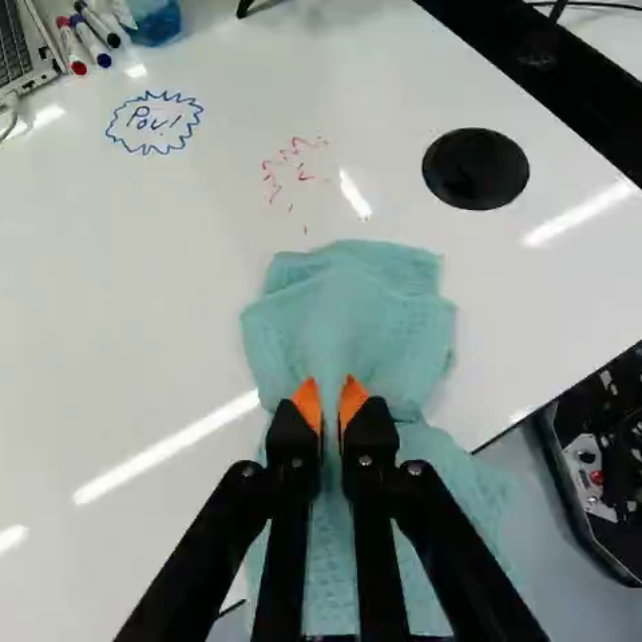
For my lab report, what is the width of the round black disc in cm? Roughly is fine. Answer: 9 cm
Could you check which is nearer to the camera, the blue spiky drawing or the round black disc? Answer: the round black disc
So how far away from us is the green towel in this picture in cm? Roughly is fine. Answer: 22 cm
